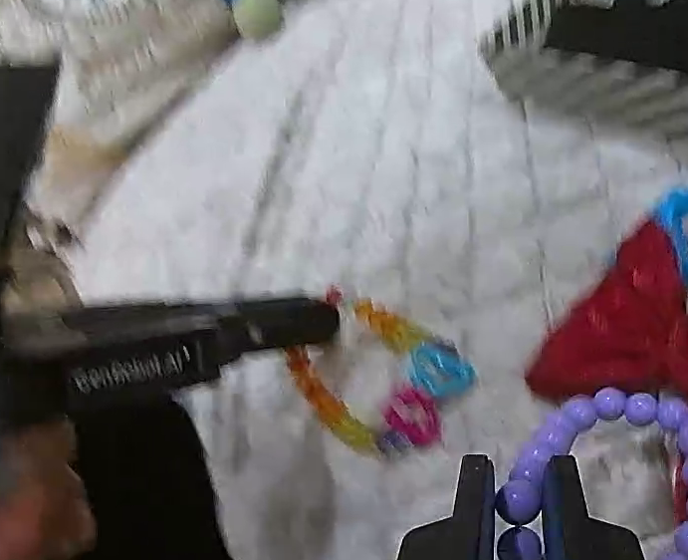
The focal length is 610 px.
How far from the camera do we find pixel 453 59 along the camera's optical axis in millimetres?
381

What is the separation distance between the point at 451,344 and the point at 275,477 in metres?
0.096

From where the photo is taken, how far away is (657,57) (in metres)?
0.224

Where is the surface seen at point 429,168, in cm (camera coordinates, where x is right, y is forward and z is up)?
(4.3, 31.2, 5.7)

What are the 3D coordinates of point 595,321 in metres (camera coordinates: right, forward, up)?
(0.078, 0.179, -0.013)

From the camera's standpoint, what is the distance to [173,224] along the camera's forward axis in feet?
1.595

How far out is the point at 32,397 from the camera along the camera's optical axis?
0.468ft

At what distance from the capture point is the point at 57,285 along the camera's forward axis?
744 mm

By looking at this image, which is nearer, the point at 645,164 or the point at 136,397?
the point at 136,397

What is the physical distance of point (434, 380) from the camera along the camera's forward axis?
219mm

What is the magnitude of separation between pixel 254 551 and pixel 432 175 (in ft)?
0.648

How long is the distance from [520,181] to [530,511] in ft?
0.604

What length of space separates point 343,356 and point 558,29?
184 mm

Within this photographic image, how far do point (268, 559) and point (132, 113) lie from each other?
61.3 centimetres

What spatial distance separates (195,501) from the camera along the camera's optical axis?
0.921ft

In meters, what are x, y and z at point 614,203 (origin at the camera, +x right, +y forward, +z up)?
(0.106, 0.225, 0.031)

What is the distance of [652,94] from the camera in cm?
20.8

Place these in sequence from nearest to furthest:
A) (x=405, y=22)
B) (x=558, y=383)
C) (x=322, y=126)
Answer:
(x=558, y=383), (x=322, y=126), (x=405, y=22)

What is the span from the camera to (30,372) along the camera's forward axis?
0.468 feet

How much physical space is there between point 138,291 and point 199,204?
0.081 metres

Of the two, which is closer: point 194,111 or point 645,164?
point 645,164

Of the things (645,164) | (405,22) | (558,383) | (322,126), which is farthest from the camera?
(405,22)

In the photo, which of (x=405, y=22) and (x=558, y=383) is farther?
(x=405, y=22)
